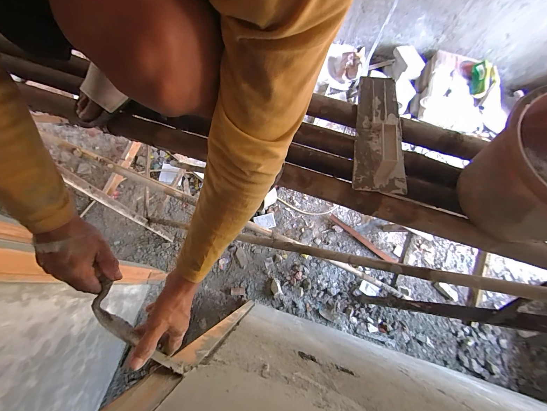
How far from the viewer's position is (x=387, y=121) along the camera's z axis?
550 millimetres

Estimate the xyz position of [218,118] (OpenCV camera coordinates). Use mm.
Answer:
(-58, -93, 256)

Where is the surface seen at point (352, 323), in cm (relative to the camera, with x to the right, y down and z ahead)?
(64.5, 96.0, 197.0)

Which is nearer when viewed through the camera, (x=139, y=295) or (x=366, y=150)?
(x=366, y=150)

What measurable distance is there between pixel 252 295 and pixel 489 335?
1906mm

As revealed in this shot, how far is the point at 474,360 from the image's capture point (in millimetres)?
1842

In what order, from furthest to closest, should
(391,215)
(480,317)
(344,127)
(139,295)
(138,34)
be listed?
(139,295), (480,317), (344,127), (391,215), (138,34)

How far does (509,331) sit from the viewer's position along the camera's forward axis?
1874 mm

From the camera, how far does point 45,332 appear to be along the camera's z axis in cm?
112.4

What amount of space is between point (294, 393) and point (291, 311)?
1.671 m

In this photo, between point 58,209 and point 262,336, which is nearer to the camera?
point 58,209

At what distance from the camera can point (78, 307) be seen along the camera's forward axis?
4.088 feet

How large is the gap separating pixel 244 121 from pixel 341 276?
2086mm

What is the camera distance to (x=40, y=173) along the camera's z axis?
29.9 centimetres

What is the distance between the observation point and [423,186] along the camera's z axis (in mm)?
534

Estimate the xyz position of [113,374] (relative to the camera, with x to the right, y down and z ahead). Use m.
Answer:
(-1.168, 1.234, 1.760)

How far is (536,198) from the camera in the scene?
330 millimetres

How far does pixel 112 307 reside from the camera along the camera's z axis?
1.553 m

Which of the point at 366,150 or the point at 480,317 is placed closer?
the point at 366,150

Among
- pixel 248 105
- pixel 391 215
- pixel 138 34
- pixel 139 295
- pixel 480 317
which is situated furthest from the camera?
pixel 139 295

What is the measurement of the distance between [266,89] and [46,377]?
70.36 inches

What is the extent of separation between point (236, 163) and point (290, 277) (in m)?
1.978

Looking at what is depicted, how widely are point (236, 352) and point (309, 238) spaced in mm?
1719
